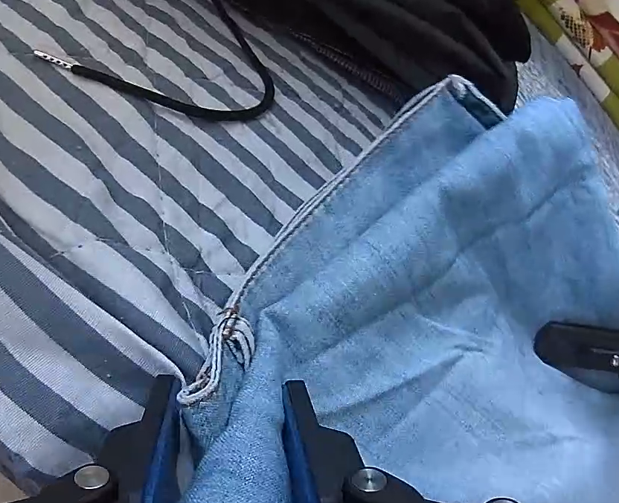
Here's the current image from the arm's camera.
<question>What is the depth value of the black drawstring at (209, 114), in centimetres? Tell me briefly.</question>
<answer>Somewhere near 21.9 centimeters.</answer>
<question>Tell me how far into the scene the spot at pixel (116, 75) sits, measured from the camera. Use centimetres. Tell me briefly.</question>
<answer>Somewhere near 20.8 centimeters.</answer>
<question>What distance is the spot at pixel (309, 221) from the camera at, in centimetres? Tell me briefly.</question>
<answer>Looks like 14.9 centimeters.</answer>
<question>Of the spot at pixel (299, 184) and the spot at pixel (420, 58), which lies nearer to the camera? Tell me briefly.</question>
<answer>The spot at pixel (299, 184) is in front.</answer>
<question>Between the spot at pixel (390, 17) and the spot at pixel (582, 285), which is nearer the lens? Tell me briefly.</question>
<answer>The spot at pixel (582, 285) sits closer.</answer>
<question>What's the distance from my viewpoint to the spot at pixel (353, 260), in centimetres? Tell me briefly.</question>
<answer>Approximately 14.2 centimeters.</answer>
